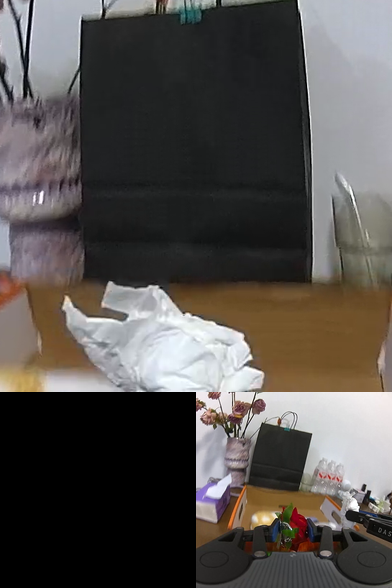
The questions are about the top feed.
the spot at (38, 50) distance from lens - 71.9 centimetres
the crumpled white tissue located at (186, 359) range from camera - 13.3 centimetres
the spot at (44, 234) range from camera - 64.5 centimetres
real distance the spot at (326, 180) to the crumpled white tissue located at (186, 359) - 53.6 centimetres
